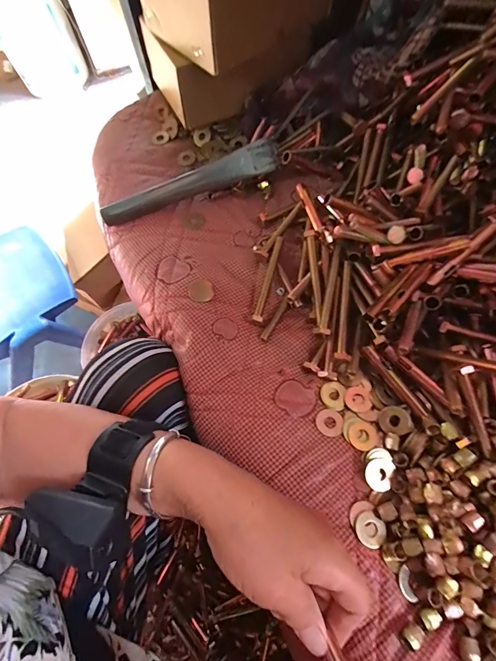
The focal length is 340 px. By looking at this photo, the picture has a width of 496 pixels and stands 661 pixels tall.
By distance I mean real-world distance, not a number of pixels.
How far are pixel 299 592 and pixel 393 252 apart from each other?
284 mm

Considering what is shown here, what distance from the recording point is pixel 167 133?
0.461m

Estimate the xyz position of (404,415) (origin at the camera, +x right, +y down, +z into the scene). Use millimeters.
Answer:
(136, 74, 294)

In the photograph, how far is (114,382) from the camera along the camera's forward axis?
1.019 feet

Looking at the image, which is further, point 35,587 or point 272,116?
point 272,116

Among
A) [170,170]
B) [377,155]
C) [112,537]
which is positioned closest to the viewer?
[112,537]

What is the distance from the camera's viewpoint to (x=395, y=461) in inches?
11.33

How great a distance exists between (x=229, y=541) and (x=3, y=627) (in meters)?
0.151

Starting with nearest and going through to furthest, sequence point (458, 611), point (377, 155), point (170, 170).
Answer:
1. point (458, 611)
2. point (377, 155)
3. point (170, 170)

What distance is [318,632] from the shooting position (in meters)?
0.204

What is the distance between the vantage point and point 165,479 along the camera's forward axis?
0.732ft

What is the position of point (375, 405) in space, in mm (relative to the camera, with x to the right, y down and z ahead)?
(115, 67, 307)

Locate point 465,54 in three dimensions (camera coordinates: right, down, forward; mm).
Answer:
(220, -280, 345)

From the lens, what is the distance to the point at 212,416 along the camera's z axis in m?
0.309

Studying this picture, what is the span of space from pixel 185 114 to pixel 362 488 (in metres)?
0.467

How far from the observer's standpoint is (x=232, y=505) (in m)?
0.202

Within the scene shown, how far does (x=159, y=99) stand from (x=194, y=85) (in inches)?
3.76

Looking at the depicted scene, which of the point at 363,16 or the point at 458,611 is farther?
the point at 363,16

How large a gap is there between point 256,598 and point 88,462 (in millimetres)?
139

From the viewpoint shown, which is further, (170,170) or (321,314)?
(170,170)

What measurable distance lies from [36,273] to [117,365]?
0.535m

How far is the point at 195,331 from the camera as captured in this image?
332mm

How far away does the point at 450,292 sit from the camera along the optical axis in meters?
0.301
